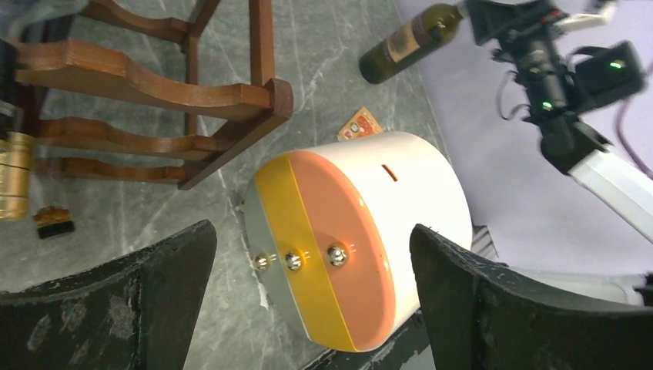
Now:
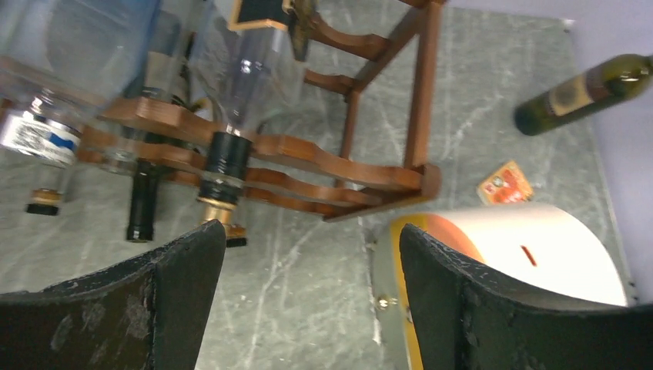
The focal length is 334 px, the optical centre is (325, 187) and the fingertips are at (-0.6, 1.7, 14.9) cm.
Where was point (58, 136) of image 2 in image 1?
out of view
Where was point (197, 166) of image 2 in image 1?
out of view
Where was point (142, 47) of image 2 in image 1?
out of view
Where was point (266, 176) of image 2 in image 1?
[76, 127]
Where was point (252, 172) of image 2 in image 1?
[54, 125]
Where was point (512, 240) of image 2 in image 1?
[375, 162]
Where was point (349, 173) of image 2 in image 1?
[185, 99]
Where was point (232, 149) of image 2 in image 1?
out of view
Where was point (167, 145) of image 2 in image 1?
out of view
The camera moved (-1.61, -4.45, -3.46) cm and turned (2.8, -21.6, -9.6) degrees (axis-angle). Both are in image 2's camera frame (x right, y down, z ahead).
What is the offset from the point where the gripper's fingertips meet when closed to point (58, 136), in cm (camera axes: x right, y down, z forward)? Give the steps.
Match in image 1: out of view, so can't triangulate
Depth ~ 18.1 cm
Right of the camera ~ -14.7 cm
Down from the camera ~ -2.8 cm
Offset = (right, down, depth) - fingertips = (-14.7, -2.8, 18.1) - (-0.6, 1.7, 14.9) = (-14.1, -4.5, 3.2) cm
If I closed now, would that point be between the fingertips? no
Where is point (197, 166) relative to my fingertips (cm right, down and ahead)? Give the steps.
Match in image 1: out of view, so can't triangulate
Depth ~ 33.3 cm
Right of the camera = (x - centre x) * depth / focal length = (197 - 325) * 33.3 / 334 = -12.8 cm
Down from the camera = (y - centre y) * depth / focal length = (166 - 187) * 33.3 / 334 = -2.1 cm
Offset = (right, down, depth) - fingertips = (-12.8, -2.1, 33.3) - (-0.6, 1.7, 14.9) = (-12.2, -3.8, 18.4) cm
If I closed now, would that point be between the fingertips? no
